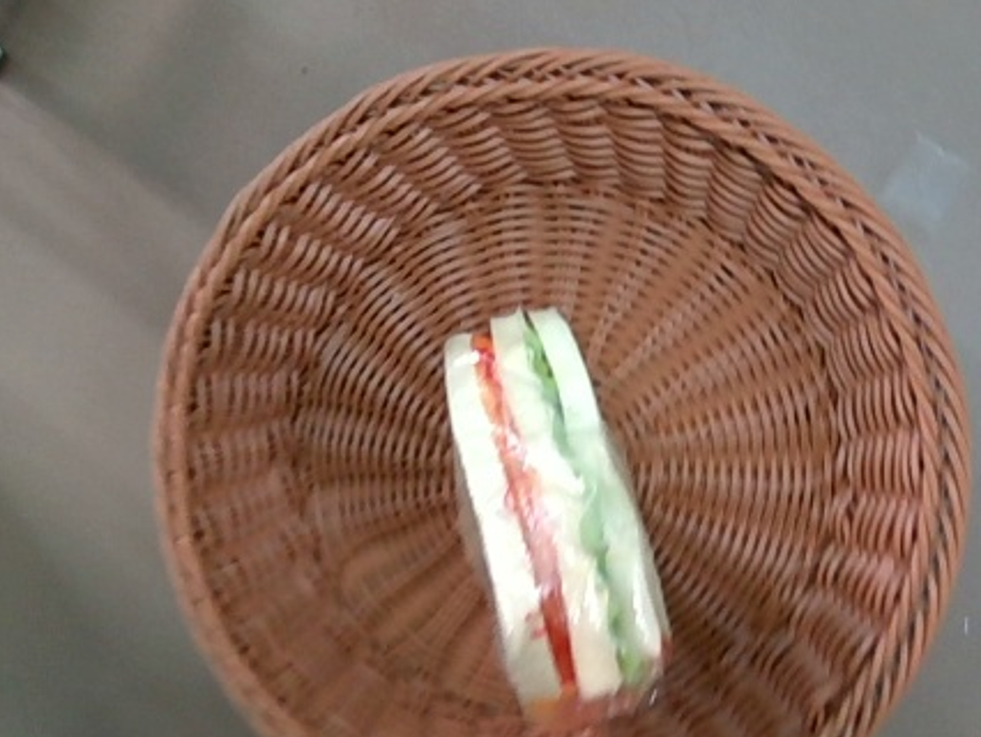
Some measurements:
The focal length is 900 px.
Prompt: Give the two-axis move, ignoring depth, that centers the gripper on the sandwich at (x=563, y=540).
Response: 5mm to the right, 3mm up

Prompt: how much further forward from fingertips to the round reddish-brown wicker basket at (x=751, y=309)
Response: 196mm

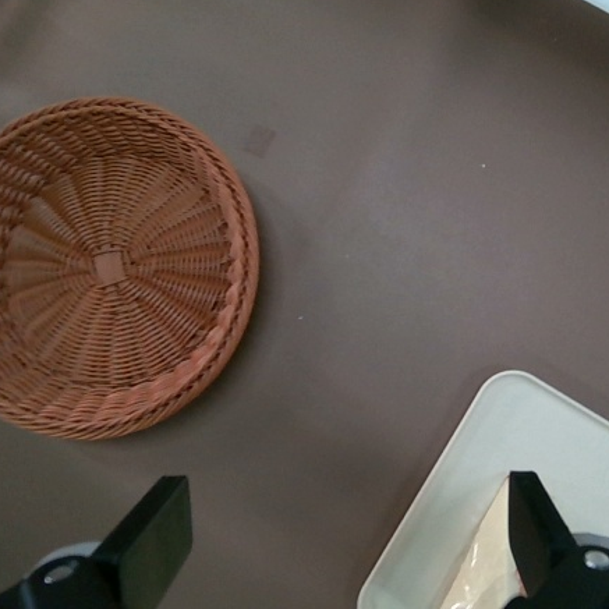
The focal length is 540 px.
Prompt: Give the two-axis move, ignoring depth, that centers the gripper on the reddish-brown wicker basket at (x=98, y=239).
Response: 254mm to the left, 36mm up

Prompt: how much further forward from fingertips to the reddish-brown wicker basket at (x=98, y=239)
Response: 350mm

